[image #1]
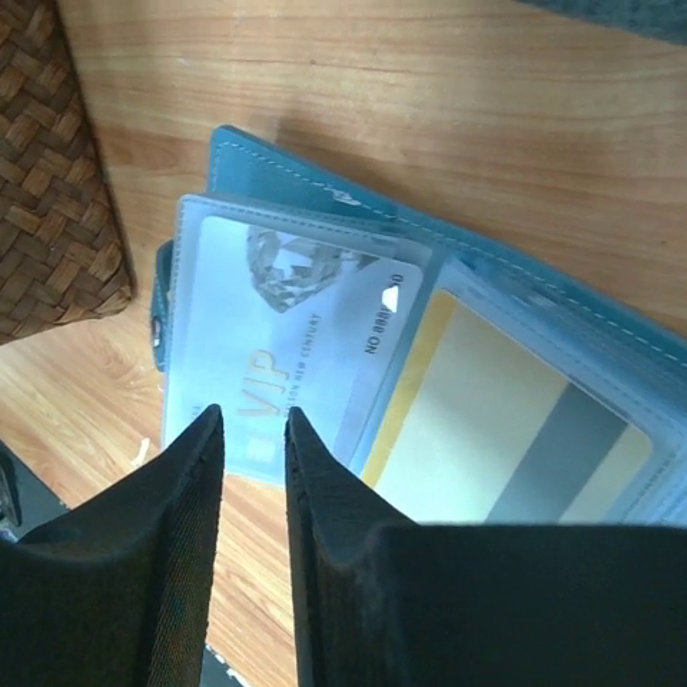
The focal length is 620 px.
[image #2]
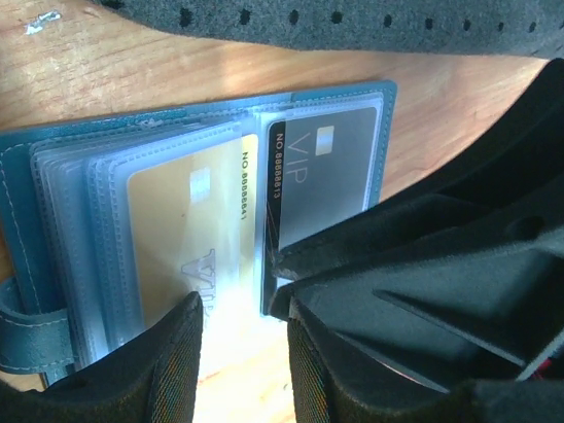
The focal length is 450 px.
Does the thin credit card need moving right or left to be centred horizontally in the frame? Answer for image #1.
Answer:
Left
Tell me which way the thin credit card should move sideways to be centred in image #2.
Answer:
Right
